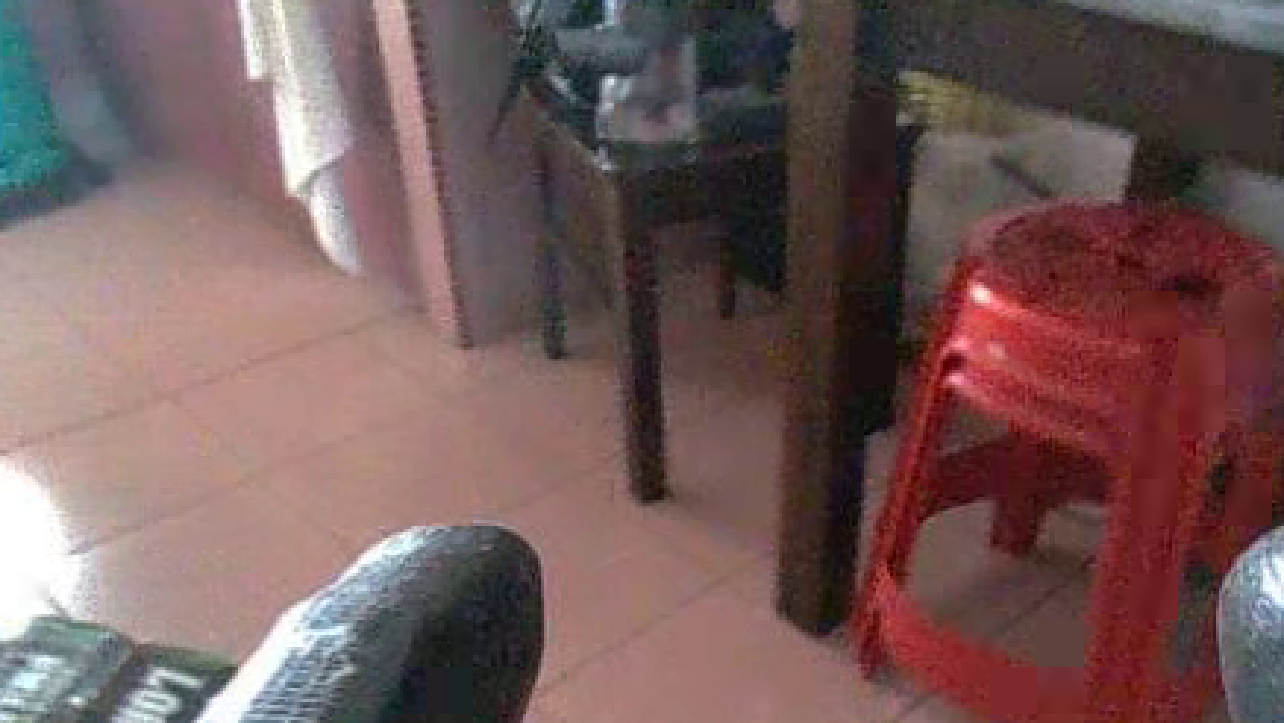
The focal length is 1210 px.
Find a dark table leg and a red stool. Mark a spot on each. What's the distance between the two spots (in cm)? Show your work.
Dark table leg: at (844, 113), depth ≈ 93.8 cm
Red stool: at (1132, 336), depth ≈ 89.6 cm
Gap across the image ≈ 27.9 cm
Depth gap = 93.8 - 89.6 = 4.2 cm
Straight-line distance = √(gap across the image² + depth gap²) = √(27.9² + 4.2²) = 28.2 cm
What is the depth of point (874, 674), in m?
1.21
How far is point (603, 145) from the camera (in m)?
1.26
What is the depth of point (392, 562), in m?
0.09
